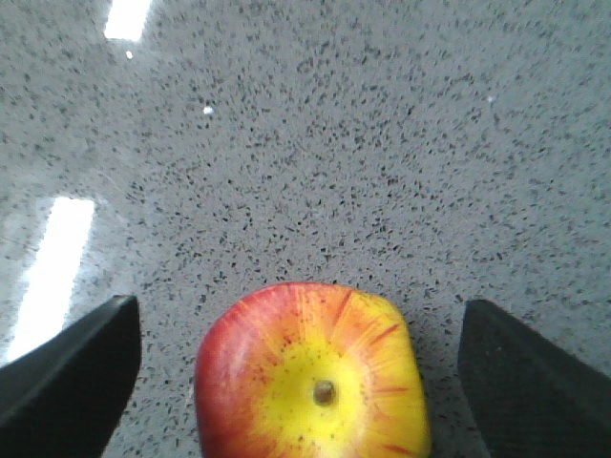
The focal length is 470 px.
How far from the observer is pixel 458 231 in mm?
204

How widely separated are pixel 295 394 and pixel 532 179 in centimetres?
15.2

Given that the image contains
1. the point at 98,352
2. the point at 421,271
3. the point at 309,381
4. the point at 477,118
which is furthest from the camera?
the point at 477,118

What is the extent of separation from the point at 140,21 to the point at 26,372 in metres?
0.199

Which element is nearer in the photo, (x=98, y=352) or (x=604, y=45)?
(x=98, y=352)

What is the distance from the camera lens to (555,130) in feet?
0.729

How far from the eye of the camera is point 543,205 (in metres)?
0.209

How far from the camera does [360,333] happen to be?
4.95 inches

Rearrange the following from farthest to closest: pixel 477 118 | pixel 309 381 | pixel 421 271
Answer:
pixel 477 118 > pixel 421 271 > pixel 309 381

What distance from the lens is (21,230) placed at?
0.199m

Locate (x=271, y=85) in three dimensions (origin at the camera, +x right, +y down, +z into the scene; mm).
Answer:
(-16, -62, 226)

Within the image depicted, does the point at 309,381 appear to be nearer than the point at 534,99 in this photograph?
Yes

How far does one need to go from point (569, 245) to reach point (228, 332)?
0.507 ft

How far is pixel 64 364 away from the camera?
0.085 metres

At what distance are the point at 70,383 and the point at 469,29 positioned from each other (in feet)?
0.772

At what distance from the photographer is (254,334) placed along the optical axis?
0.413ft

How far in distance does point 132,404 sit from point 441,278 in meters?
0.131

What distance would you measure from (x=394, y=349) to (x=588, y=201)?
0.140 m

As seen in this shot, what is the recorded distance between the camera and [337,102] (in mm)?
224

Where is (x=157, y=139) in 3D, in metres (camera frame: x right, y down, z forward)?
(-0.067, -0.034, 0.214)

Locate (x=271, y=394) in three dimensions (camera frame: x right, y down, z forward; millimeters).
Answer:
(-8, 46, 122)

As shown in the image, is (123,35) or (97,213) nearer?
(97,213)

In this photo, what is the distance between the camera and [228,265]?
0.642ft
